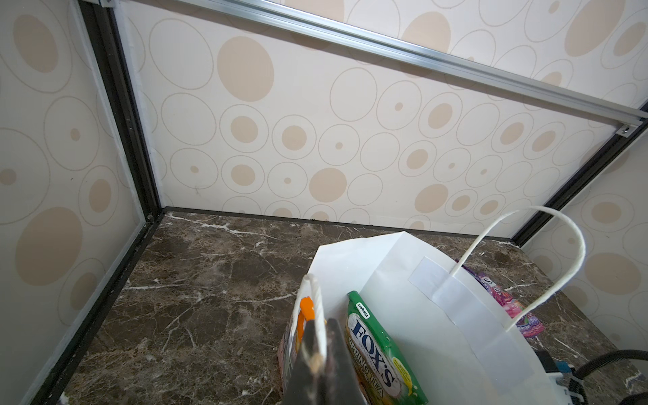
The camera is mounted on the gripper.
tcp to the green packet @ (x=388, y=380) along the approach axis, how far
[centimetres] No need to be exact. 9 centimetres
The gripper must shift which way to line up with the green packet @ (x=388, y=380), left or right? right
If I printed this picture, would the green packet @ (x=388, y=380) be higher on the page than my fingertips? no
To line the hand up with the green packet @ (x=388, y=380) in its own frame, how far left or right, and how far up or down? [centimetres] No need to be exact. right by 8 centimetres and down by 21 centimetres
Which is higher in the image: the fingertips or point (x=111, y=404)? the fingertips
